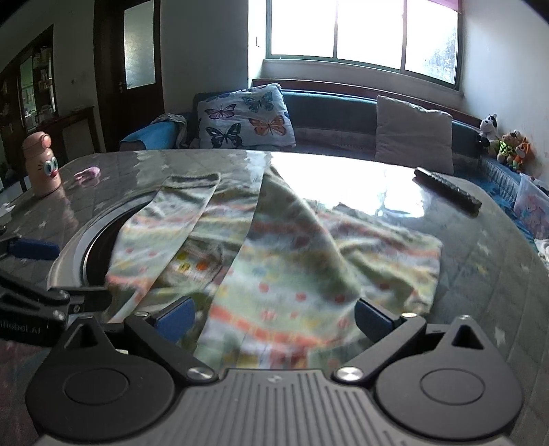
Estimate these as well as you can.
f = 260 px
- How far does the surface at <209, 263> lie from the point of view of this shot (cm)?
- Maybe 26.1 centimetres.
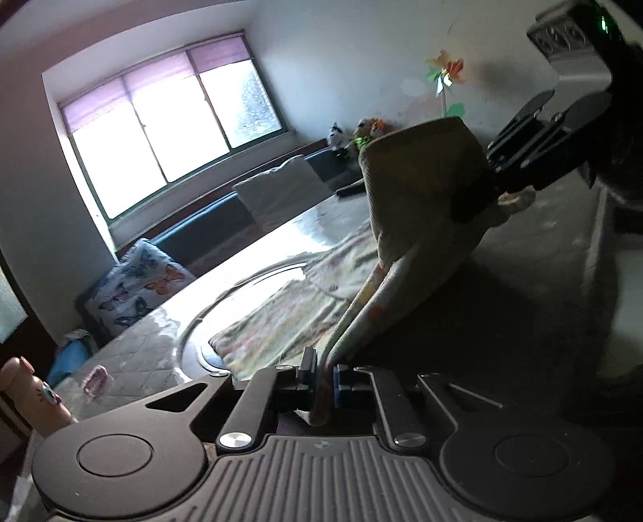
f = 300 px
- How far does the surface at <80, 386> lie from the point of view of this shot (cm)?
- Maybe 40.3 centimetres.
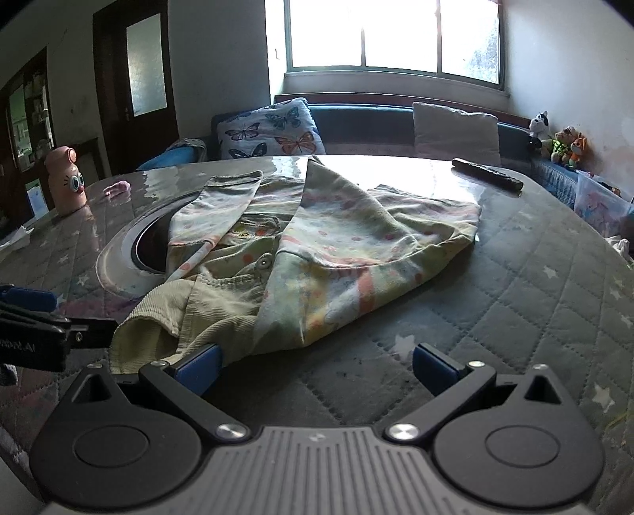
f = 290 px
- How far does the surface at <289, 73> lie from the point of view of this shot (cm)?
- Maybe 215.0 centimetres.
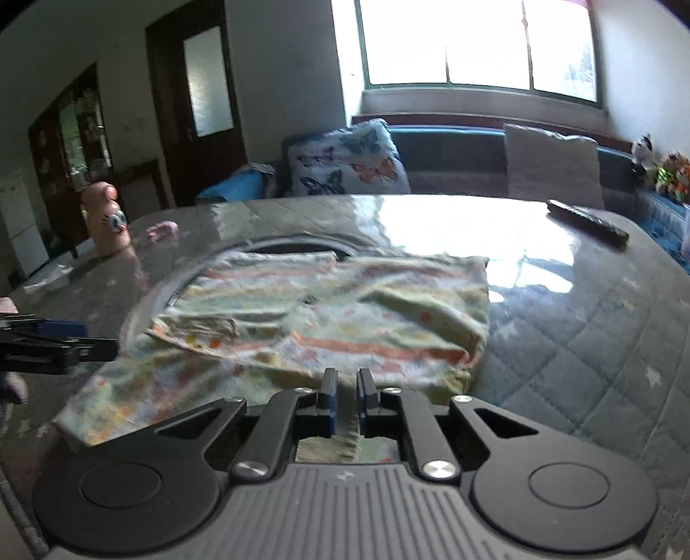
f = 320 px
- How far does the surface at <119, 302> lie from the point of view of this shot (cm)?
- Maybe 36.0 centimetres.
